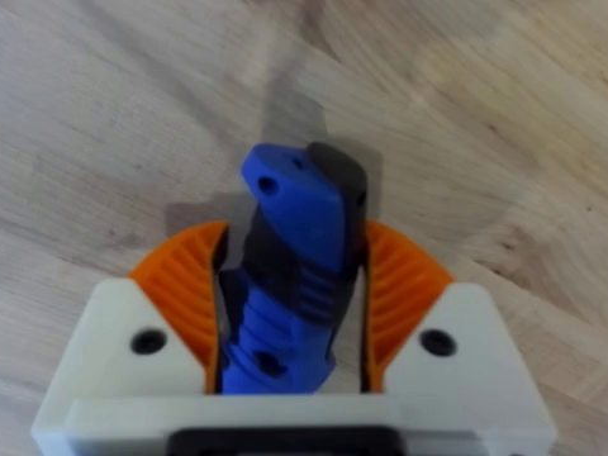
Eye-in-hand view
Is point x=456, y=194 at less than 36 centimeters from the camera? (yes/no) yes
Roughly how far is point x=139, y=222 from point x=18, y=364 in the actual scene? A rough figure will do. 11 centimeters
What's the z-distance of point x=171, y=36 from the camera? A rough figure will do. 17 centimeters
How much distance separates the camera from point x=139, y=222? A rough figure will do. 21 centimeters
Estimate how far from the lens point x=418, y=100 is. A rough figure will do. 20 centimeters
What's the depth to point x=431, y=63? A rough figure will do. 19 centimeters
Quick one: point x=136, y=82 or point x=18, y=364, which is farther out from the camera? point x=18, y=364
